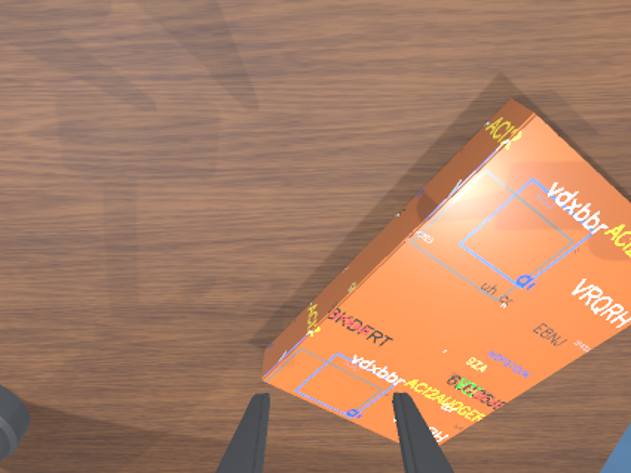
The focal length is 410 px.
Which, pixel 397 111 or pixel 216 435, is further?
pixel 216 435

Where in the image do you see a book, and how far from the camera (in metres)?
(480,286), 0.214 metres

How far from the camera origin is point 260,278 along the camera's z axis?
0.241m

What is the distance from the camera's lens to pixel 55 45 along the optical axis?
172 mm

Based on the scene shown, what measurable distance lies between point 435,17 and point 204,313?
20.2cm

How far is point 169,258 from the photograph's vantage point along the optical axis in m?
0.233

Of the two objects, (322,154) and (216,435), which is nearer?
(322,154)

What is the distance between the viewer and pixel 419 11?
16.6 centimetres

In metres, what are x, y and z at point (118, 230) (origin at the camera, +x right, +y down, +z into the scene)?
(-0.107, -0.003, 0.222)

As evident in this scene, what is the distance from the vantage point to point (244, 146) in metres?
0.197

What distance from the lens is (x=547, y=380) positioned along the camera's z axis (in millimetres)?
292

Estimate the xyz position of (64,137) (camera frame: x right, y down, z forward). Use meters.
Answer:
(-0.119, -0.047, 0.194)

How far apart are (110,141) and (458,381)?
237 mm

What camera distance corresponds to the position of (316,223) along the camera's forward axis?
0.220 m

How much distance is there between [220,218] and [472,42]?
14.5 cm

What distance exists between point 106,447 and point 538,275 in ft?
1.129

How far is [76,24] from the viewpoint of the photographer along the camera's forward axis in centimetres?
16.8
